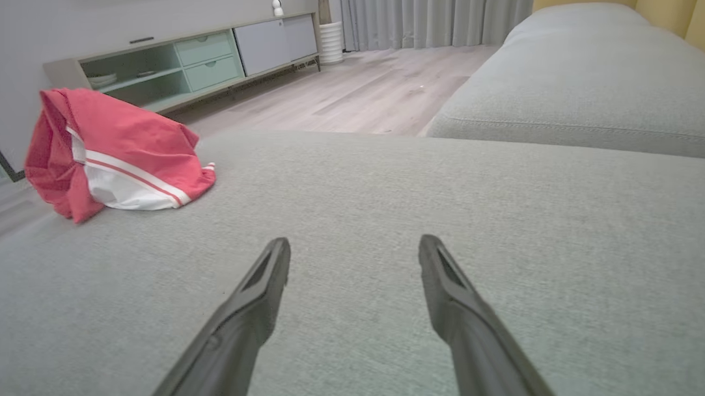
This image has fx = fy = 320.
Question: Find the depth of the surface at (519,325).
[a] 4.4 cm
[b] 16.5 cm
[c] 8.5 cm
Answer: b

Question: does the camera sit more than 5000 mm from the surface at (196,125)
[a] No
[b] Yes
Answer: a

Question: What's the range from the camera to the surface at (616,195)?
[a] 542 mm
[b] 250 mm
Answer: b

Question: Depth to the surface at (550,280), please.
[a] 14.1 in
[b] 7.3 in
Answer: b

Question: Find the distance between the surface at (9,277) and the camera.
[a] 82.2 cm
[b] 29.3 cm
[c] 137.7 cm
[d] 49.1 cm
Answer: b

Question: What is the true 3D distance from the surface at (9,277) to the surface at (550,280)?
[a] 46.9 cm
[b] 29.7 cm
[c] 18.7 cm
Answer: a

